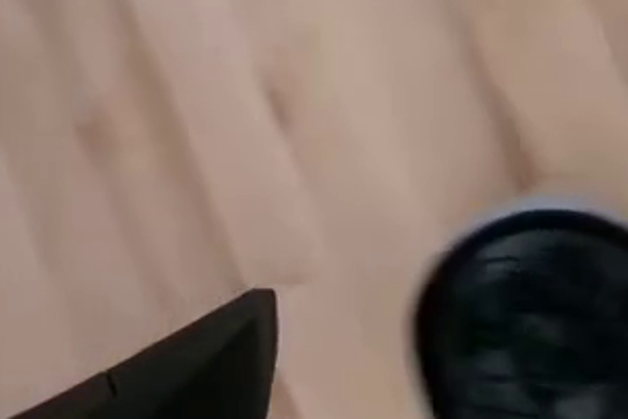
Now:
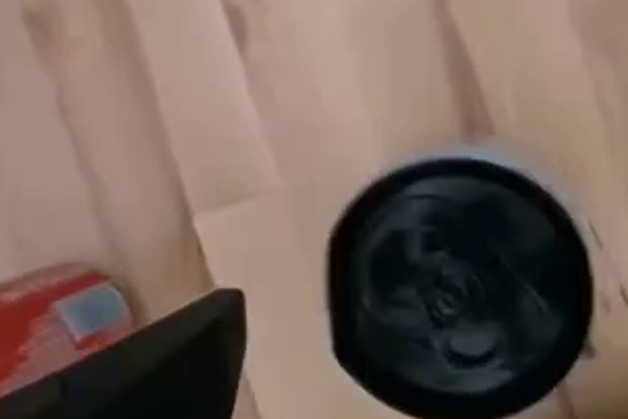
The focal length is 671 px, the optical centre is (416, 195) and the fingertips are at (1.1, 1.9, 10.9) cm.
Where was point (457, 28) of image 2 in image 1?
[498, 86]
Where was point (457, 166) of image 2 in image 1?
[537, 220]
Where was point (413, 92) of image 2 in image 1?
[460, 154]
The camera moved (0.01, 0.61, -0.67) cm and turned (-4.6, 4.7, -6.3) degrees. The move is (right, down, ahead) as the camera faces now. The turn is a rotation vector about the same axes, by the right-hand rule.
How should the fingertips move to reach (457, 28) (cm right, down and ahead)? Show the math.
In image 1: (498, 86)
Lens distortion: small, but the shift is too small to rely on once the turn is undone
Estimated depth ≈ 27.7 cm
Right of the camera = (x - centre x) × depth / focal length = (457 - 416) × 27.7 / 671 = 1.7 cm
Down from the camera = (y - centre y) × depth / focal length = (28 - 195) × 27.7 / 671 = -6.9 cm
Offset = (right, down, depth) - fingertips = (1.7, -6.9, 27.7) - (1.1, 1.9, 10.9) = (0.6, -8.8, 16.8) cm
Would closing now pinch that exact spot? no
